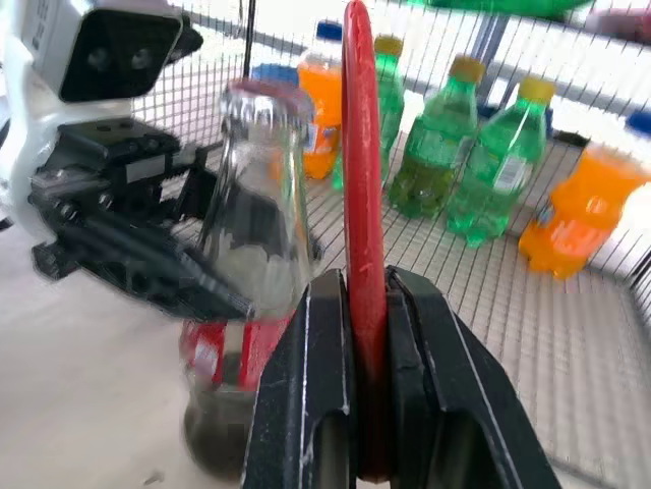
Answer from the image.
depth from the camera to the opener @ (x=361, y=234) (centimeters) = 7.0
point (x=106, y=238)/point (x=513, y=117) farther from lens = point (x=513, y=117)
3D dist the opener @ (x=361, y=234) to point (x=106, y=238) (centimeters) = 10.1
